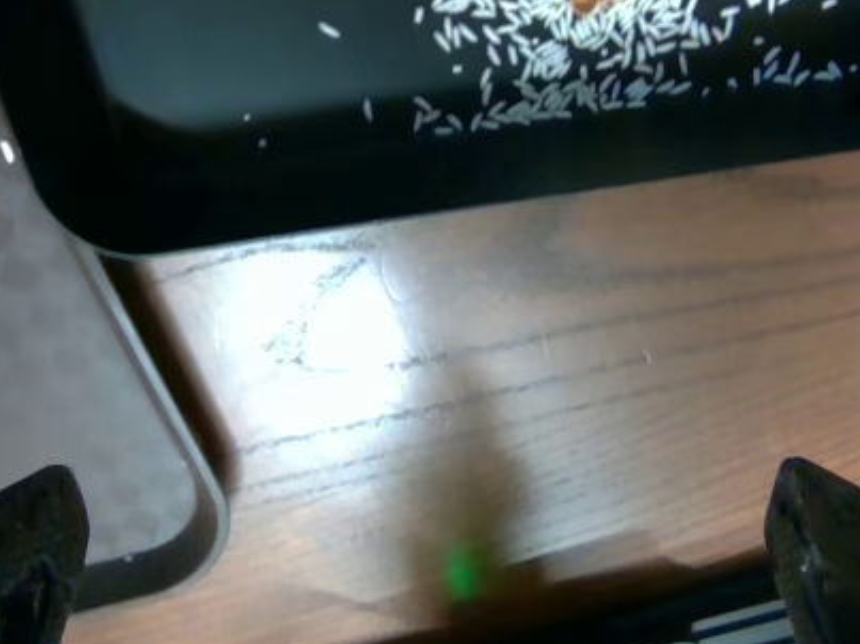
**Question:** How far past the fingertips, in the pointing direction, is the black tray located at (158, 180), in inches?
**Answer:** 5.4 in.

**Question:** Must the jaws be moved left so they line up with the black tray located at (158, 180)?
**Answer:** Yes.

